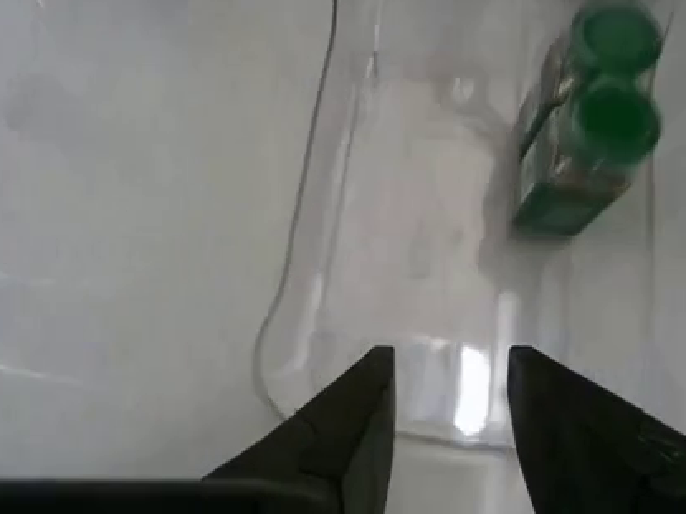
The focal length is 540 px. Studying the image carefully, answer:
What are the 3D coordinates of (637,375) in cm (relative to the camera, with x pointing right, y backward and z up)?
(17.6, -30.0, -7.1)

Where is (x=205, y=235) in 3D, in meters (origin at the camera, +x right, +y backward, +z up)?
(-0.083, -0.341, 0.013)

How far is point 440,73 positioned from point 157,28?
0.20 metres

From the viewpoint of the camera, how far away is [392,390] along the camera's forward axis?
0.09m

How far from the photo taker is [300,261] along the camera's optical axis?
0.33m

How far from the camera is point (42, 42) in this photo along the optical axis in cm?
38.8

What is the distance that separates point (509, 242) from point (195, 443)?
21.9cm

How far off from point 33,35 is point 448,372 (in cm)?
35.6

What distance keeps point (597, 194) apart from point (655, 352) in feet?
0.40

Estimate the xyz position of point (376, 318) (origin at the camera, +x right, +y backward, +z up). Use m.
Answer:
(0.020, -0.319, -0.037)

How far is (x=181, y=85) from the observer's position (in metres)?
0.37

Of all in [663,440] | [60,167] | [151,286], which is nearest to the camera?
[663,440]

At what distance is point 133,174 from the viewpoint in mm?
355

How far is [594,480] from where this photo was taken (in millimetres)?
64

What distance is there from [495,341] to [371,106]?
0.17 m

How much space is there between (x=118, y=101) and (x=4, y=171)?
0.08 m

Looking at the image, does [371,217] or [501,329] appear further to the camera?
[371,217]

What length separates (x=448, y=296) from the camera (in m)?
0.32

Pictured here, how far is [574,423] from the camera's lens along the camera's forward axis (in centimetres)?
6.9

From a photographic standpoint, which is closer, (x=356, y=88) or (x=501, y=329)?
(x=501, y=329)

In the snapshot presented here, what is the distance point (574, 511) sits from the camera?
0.07m

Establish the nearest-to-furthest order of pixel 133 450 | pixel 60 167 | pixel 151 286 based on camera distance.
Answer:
pixel 133 450 < pixel 151 286 < pixel 60 167

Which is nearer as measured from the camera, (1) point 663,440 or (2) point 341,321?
(1) point 663,440
